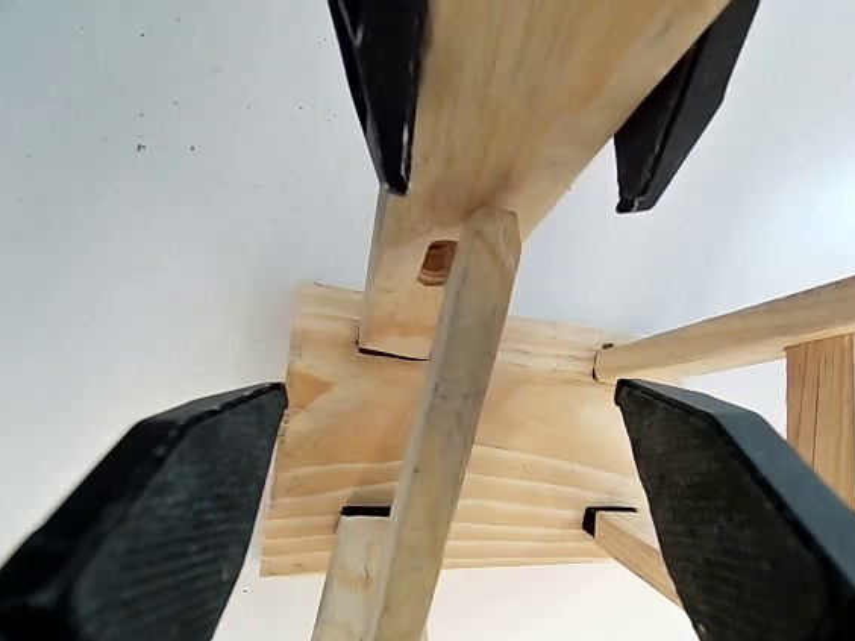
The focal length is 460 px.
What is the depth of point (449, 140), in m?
0.081
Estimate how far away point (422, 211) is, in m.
0.100
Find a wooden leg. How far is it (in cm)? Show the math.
Location: (487, 258)
Opposite edges: (403, 461), (463, 476)
Span in pixels = sqrt((463 - 403)**2 + (476 - 461)**2) = 62 px
True span ~ 1.2 cm
Depth = focal length * true span / span in pixels = 460 * 1.2 / 62 = 8.9 cm
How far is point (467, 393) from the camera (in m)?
0.087
